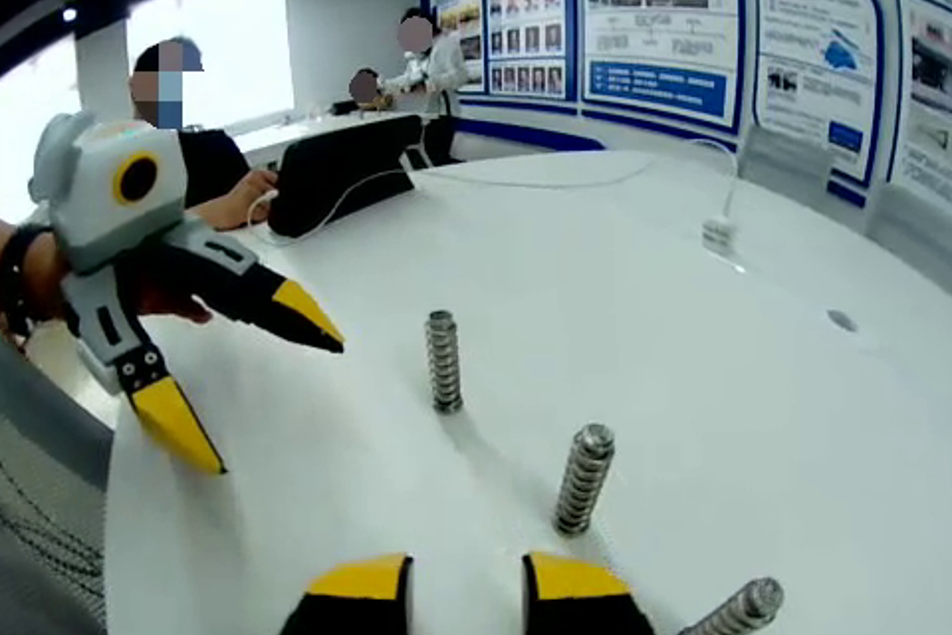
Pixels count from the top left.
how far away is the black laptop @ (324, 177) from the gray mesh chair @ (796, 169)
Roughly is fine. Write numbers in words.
one hundred eighty-five centimetres

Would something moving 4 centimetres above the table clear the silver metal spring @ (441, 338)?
no

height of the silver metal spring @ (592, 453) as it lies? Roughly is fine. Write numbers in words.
six centimetres

